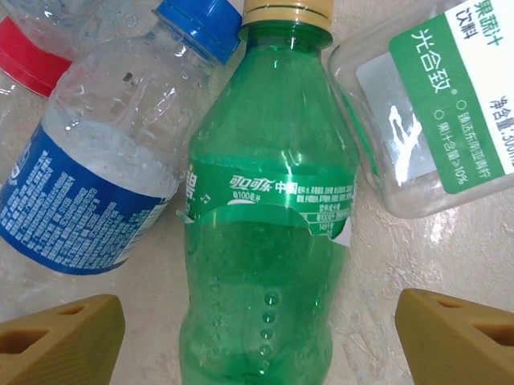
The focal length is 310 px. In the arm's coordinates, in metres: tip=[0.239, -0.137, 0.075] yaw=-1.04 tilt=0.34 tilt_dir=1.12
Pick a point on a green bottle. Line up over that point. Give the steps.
Green bottle: pixel (269, 200)
Where the gripper would land: (258, 299)
Error right in the image: about 0.003 m
Error up in the image: about 0.032 m
Image right, in the arm's axes = (cos(yaw), sin(yaw)) = (cos(-1.04), sin(-1.04)) = (0.506, -0.862)
Image up, in the arm's axes = (-sin(yaw), cos(yaw)) = (0.862, 0.506)
Move = error right * image right + error up * image up = 0.003 * (0.506, -0.862) + 0.032 * (0.862, 0.506) = (0.029, 0.014) m
Goal = tip + move = (0.239, -0.137) + (0.029, 0.014) = (0.268, -0.123) m
Distance to move = sqrt(0.029^2 + 0.014^2) = 0.032 m
Lined up already (within 0.02 m)? 0.032 >= 0.02, so no
